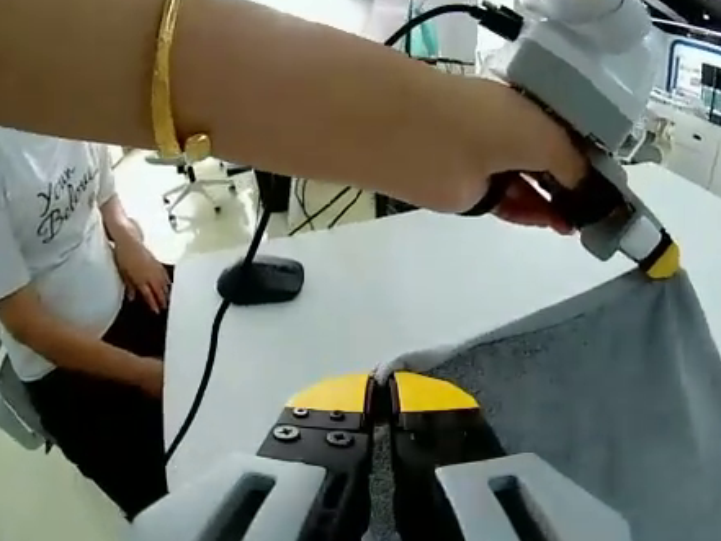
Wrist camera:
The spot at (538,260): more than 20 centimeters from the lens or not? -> yes
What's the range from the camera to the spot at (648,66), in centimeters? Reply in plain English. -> In this image, the depth of the spot at (648,66) is roughly 9.0 centimeters.
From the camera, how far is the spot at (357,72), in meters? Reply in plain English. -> The spot at (357,72) lies at roughly 0.098 meters from the camera.
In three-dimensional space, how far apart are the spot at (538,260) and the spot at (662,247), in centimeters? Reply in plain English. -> The spot at (538,260) and the spot at (662,247) are 26.8 centimeters apart.
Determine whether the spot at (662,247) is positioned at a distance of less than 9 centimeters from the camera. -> no
